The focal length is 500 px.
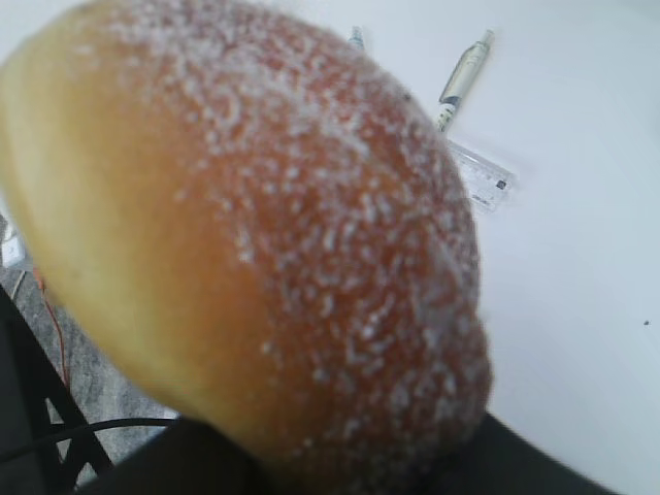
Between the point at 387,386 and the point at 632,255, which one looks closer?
the point at 387,386

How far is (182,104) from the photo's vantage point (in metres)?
0.061

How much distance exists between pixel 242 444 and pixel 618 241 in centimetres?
30.5

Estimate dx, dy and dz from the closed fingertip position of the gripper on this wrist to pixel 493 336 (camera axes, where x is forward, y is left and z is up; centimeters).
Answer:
(20.2, -10.3, -4.4)

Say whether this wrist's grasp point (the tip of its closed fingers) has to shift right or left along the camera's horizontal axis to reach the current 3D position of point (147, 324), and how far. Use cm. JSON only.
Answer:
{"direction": "left", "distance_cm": 2.0}

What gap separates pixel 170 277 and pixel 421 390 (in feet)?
0.106

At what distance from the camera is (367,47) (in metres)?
0.405

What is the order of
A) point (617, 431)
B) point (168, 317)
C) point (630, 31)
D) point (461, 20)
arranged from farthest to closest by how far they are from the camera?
point (461, 20), point (630, 31), point (617, 431), point (168, 317)

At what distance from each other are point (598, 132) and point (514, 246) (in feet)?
0.297

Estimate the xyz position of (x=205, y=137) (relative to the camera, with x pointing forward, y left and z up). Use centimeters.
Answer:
(6.0, 1.5, 1.1)

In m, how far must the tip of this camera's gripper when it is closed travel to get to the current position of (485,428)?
0.052

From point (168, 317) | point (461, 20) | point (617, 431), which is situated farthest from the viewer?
point (461, 20)

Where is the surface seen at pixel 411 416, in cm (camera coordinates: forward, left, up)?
(6.2, -1.0, -2.3)

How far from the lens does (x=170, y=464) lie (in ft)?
0.214

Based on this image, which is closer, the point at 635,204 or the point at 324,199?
the point at 324,199

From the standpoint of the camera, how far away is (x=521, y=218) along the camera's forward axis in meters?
0.333

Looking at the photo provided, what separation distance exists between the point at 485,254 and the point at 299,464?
293 millimetres

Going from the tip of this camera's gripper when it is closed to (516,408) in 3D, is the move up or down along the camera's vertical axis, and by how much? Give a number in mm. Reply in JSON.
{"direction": "down", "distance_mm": 84}

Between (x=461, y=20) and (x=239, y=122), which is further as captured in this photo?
(x=461, y=20)

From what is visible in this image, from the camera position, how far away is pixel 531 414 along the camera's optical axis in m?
0.306

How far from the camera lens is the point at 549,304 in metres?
0.315

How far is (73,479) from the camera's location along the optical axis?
0.457 m

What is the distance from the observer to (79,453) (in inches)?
18.88

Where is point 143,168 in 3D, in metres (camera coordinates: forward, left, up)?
(0.058, 0.022, 0.007)

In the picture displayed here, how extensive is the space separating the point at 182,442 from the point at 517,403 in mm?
284

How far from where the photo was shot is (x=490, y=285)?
33.0 cm

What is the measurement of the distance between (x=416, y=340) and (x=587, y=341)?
28.7cm
